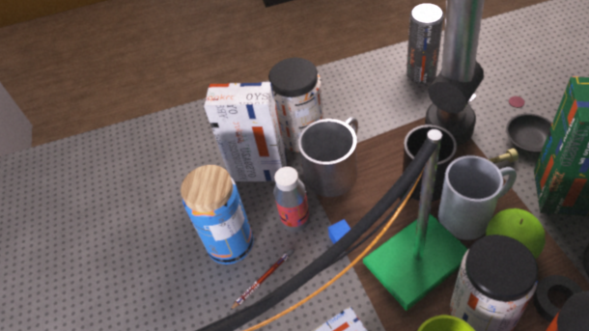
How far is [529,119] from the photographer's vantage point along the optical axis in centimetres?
83.9

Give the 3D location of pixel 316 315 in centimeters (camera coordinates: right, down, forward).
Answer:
(2.8, 19.3, 70.6)

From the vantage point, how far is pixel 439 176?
28.97 inches

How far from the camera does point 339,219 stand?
2.577ft

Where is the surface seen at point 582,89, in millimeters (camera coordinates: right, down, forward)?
(342, -90, 626)

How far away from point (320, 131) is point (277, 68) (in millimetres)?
114

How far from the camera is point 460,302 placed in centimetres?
62.4

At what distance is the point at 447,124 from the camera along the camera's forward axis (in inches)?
32.32

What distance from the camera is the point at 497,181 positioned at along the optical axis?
2.276 ft

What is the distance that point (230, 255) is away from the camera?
73.8 centimetres

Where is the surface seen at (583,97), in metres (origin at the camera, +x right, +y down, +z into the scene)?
(0.338, -0.079, 0.618)

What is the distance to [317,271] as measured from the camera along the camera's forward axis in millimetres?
544

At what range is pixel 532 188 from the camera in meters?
0.779

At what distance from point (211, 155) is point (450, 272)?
0.413 metres
